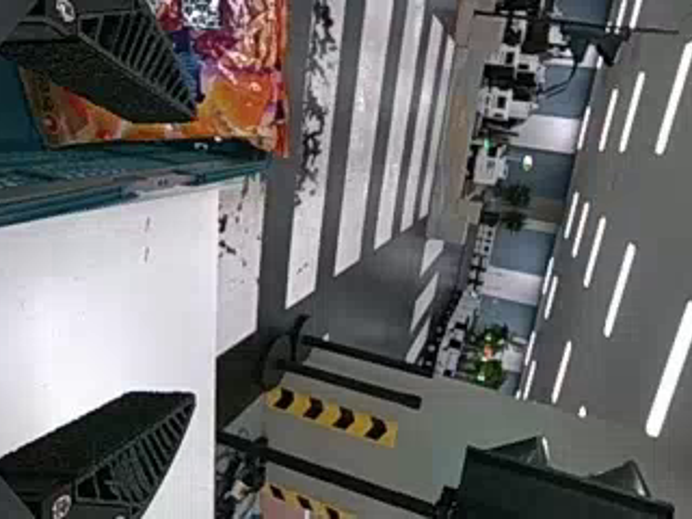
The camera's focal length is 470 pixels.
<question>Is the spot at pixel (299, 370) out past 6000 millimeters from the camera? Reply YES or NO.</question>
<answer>NO</answer>
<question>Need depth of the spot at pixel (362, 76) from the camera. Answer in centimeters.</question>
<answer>311.9 centimeters</answer>
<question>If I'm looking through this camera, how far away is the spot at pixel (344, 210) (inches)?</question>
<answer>132.7 inches</answer>
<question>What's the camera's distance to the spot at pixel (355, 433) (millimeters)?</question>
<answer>2640 millimeters</answer>
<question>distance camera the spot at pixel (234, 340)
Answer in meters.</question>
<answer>2.327 meters</answer>
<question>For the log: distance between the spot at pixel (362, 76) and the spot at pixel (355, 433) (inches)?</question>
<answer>88.8 inches</answer>
